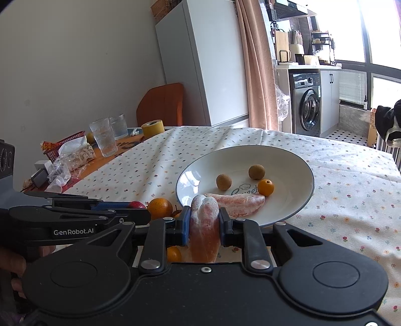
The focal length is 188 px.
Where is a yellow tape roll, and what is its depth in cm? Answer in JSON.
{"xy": [152, 127], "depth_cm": 62.7}
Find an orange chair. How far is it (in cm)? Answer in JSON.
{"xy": [160, 104], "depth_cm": 125.5}
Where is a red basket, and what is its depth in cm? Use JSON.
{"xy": [52, 155], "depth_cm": 61.1}
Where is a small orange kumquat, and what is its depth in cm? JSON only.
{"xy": [265, 187], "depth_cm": 26.2}
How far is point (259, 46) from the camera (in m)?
1.04
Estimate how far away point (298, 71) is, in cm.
139.5
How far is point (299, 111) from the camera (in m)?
1.54
